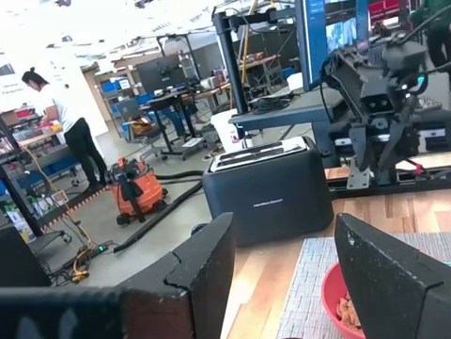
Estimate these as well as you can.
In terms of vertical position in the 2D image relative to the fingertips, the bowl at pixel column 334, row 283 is further down.
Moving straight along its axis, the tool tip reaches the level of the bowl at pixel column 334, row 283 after 239 mm.
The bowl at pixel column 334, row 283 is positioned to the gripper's right.
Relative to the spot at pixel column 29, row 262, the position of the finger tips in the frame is higher.
